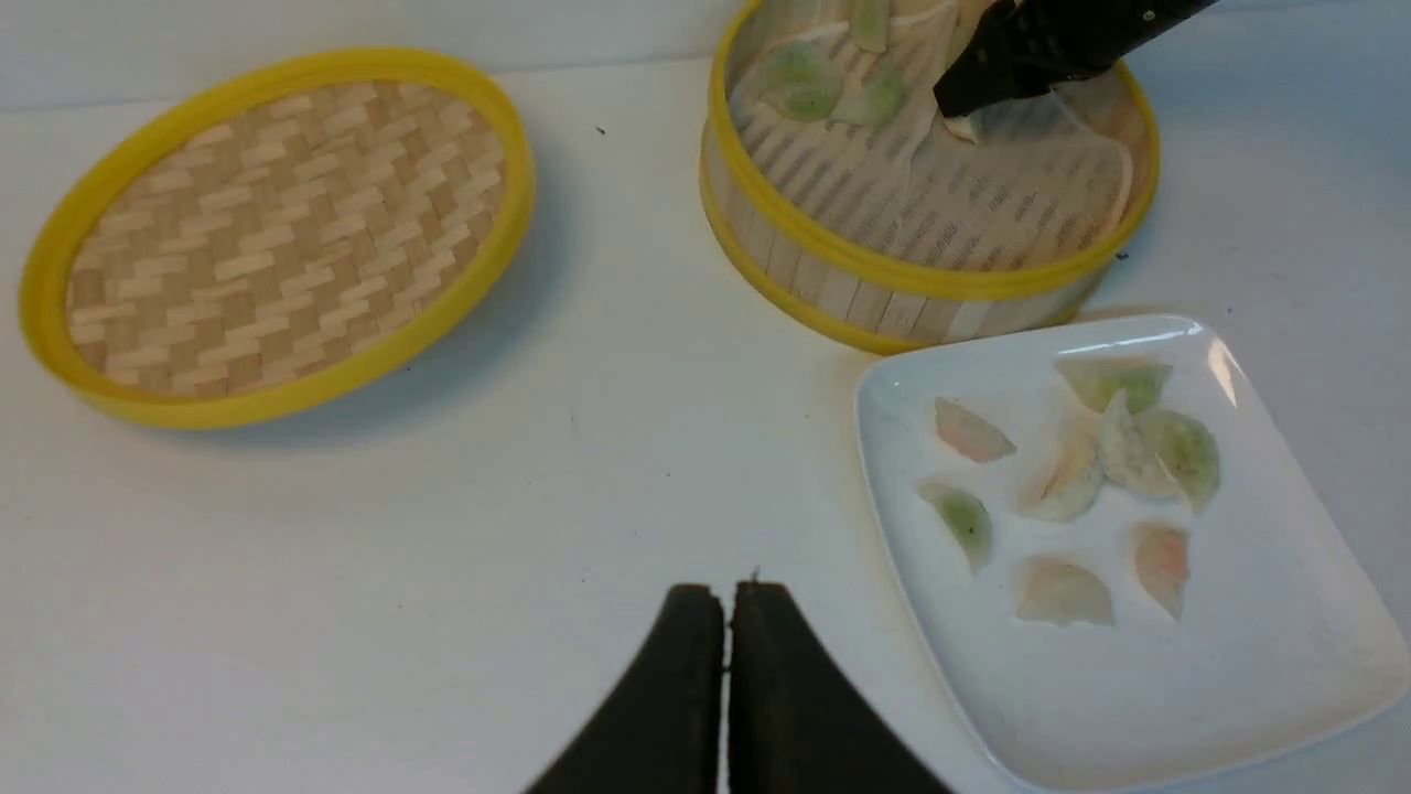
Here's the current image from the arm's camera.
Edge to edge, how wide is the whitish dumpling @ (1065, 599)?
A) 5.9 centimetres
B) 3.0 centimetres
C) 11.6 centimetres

B)

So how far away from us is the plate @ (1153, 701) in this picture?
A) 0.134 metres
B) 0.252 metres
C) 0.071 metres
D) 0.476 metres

D)

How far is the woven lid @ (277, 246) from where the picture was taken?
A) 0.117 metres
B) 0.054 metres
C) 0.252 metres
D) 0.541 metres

D)

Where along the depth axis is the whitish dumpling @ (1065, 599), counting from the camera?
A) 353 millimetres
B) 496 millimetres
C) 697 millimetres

B)

